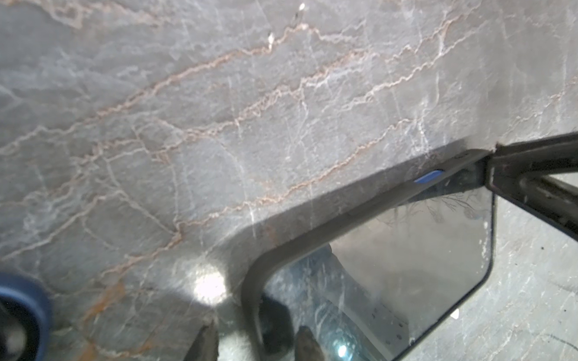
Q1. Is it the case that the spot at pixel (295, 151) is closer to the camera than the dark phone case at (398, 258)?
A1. yes

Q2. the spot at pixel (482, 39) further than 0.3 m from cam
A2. no

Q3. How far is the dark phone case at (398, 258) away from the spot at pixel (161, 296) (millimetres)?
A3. Straight line: 102 mm.

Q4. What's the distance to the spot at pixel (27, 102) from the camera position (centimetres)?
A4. 5.9 cm, roughly.

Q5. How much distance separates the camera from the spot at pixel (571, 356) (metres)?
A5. Around 0.344 m.

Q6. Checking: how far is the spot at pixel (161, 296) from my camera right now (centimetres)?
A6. It's 8.5 cm away.

